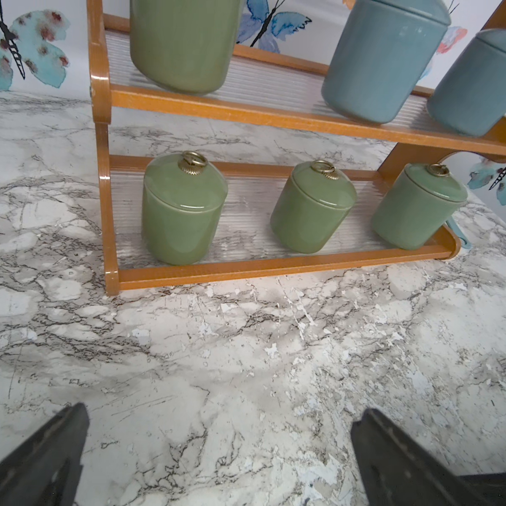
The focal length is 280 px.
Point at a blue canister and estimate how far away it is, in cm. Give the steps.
Position in the image: (392, 36)
Edges: (341, 36), (423, 70)
Span in pixels = √((423 − 341)² + (70 − 36)²) = 89 px
Actual span ≈ 7.0 cm
Distance = focal length × actual span / span in pixels = 280 × 7.0 / 89 = 22.0 cm
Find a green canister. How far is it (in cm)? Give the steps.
Position in the image: (319, 194)
Edges: (283, 188), (339, 225)
Span in pixels = √((339 − 283)² + (225 − 188)²) = 67 px
Actual span ≈ 7.0 cm
Distance = focal length × actual span / span in pixels = 280 × 7.0 / 67 = 29.3 cm
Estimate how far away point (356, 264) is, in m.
0.353
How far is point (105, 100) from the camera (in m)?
0.171
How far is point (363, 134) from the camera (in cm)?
25.0
